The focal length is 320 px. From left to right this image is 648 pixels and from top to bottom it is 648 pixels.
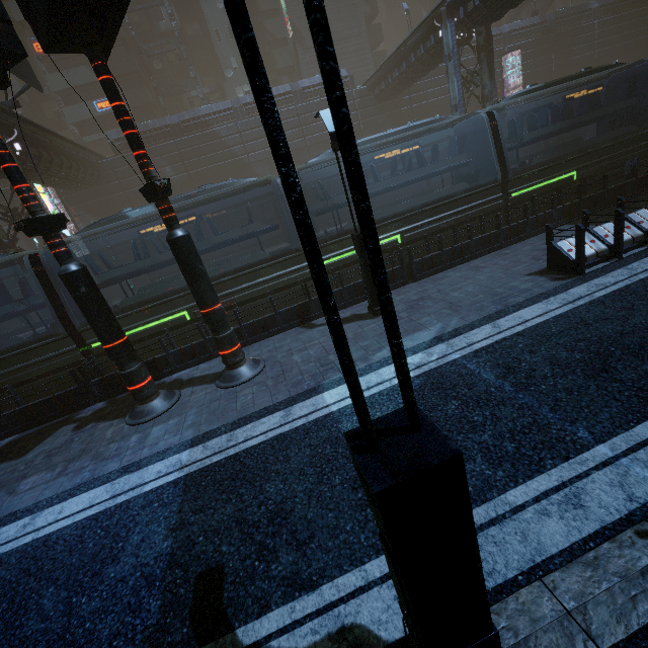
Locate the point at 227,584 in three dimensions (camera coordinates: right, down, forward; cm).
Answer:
(-115, 309, 384)

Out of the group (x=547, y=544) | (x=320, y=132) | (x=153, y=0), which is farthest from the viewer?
(x=153, y=0)

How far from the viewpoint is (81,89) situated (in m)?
34.6

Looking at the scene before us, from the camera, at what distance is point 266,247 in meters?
17.8

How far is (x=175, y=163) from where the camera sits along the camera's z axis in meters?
30.5

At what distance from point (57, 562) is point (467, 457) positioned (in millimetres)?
6270

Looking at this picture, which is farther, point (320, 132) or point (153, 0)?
point (153, 0)

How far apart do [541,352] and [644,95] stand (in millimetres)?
16628

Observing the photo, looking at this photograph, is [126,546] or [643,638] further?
[126,546]

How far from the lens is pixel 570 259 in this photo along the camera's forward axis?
27.5ft

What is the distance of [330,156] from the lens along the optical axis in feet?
39.2

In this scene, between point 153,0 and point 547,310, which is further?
point 153,0

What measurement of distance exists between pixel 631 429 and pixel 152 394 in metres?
9.36

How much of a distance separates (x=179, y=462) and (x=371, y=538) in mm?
4083

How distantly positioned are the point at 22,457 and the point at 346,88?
124 ft

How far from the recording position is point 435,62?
25.0 m

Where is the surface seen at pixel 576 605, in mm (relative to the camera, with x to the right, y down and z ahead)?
(2172, 2424, 2785)

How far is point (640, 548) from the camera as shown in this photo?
3.01 metres

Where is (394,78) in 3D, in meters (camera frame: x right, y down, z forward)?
(6.14, -21.42, 28.27)

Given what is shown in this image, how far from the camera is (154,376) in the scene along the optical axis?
1023 centimetres

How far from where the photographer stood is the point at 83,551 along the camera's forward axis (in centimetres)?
494

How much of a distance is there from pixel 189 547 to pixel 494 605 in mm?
3749

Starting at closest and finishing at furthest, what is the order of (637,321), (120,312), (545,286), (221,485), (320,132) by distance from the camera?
(221,485) → (637,321) → (545,286) → (120,312) → (320,132)
